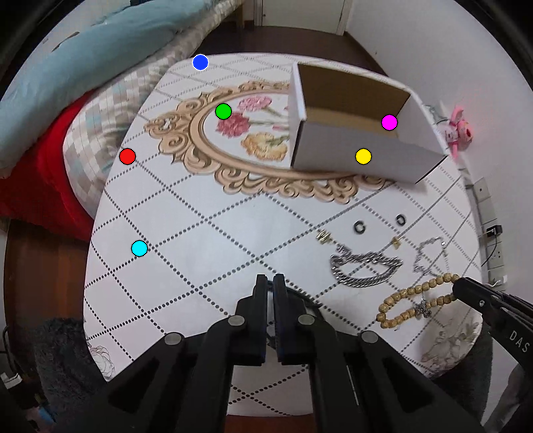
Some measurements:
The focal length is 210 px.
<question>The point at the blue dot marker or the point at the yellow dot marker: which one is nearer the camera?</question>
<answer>the point at the yellow dot marker</answer>
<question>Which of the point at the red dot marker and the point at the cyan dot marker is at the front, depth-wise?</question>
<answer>the point at the cyan dot marker</answer>
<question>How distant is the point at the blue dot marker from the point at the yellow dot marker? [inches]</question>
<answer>approximately 14.3 inches</answer>
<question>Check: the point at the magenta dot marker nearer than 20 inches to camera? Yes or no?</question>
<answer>yes</answer>
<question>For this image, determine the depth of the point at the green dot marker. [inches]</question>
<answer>approximately 9.6 inches</answer>
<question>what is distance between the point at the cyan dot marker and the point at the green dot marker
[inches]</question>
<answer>approximately 8.0 inches</answer>
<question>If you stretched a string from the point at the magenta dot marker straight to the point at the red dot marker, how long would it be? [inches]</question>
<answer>approximately 15.4 inches</answer>
